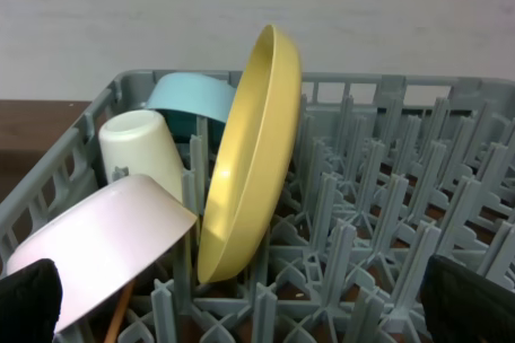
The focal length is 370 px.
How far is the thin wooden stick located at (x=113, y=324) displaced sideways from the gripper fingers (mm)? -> Best guess: 81mm to the left.
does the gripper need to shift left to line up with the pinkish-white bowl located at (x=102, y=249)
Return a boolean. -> True
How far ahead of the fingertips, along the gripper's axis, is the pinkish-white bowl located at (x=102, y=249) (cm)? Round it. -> About 8cm, forward only.
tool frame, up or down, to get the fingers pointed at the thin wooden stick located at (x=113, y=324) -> Shift down.
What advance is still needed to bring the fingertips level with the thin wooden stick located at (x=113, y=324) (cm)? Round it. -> 10cm ahead.
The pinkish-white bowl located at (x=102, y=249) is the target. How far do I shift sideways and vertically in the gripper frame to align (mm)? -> Move 68mm to the left and 51mm down.
